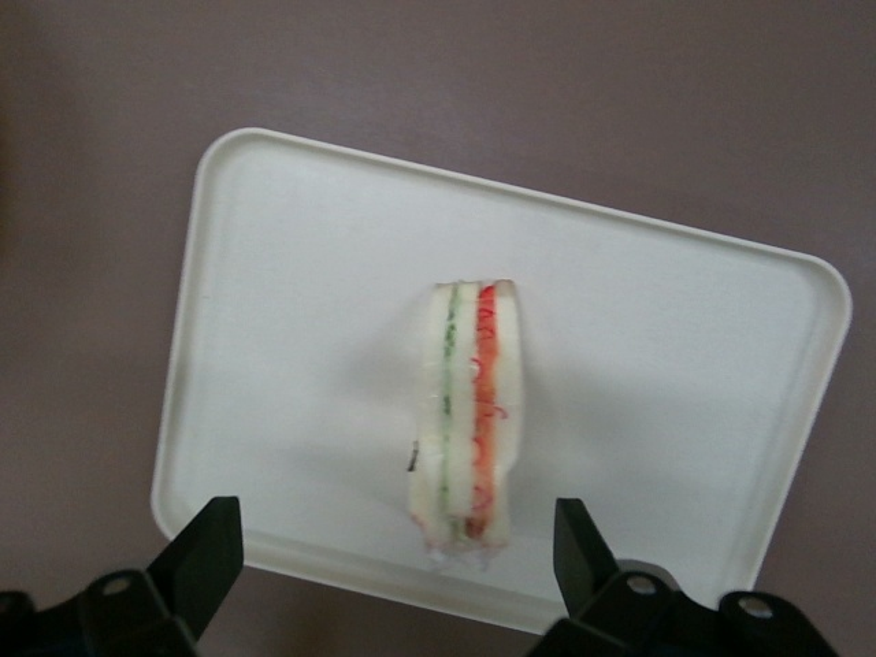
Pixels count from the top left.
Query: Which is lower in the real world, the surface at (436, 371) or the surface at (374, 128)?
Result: The surface at (374, 128).
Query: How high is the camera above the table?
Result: 0.316 m.
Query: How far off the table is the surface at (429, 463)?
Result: 0.080 m.
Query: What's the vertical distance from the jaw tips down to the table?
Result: 0.164 m.
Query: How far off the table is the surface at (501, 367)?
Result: 0.061 m.
